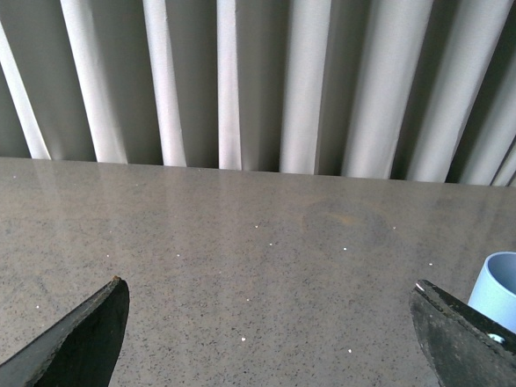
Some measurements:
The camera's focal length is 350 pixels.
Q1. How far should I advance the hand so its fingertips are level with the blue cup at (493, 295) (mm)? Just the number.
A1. 157

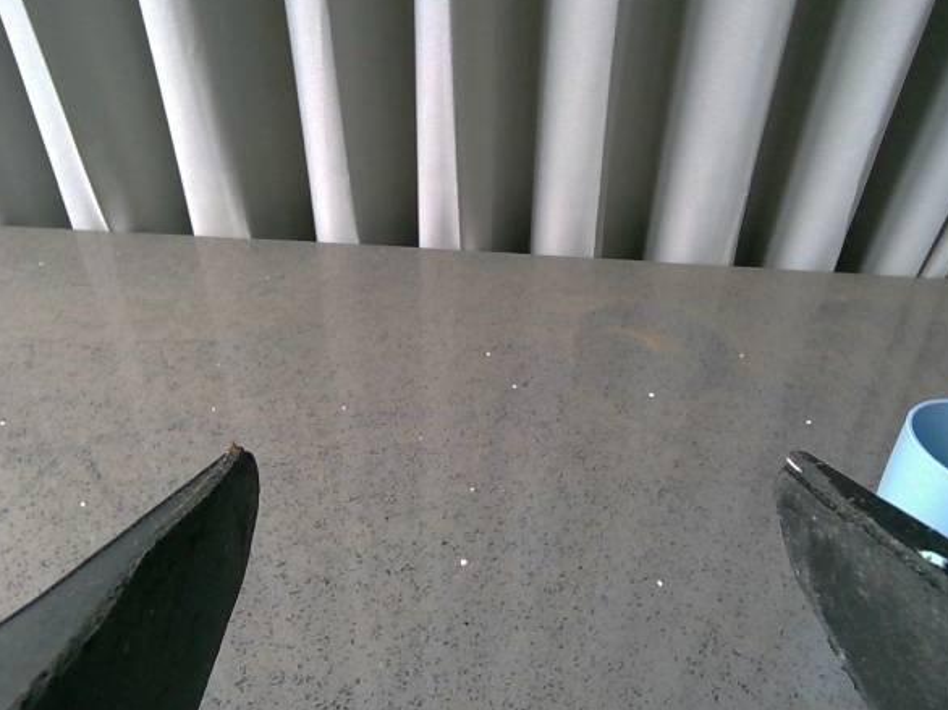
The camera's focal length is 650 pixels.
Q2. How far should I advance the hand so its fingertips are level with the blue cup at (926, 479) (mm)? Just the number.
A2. 155

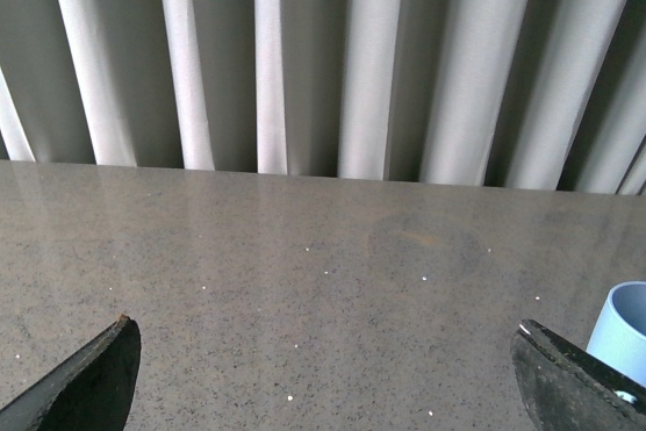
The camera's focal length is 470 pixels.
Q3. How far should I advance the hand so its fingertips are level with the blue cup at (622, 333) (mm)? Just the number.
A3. 157

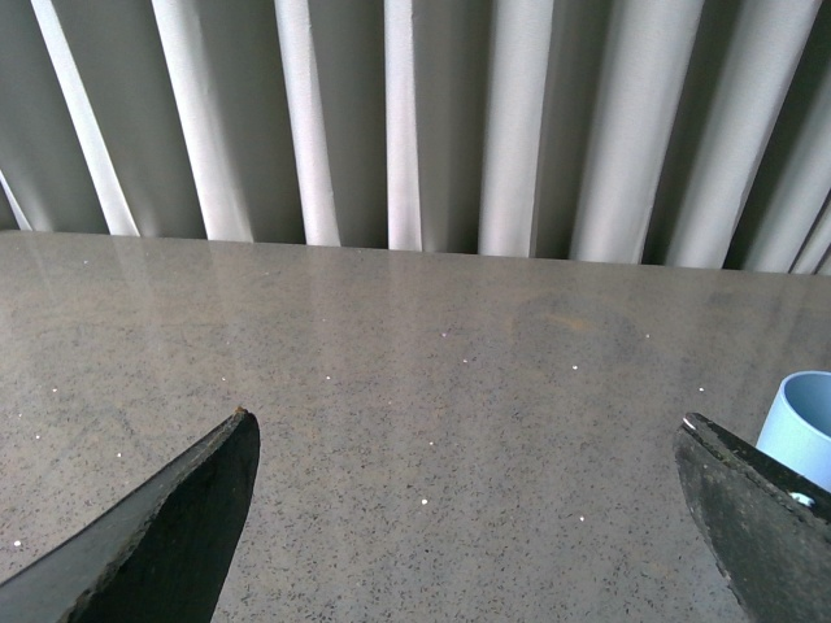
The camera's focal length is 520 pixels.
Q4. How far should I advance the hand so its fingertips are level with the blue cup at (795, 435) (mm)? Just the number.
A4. 156

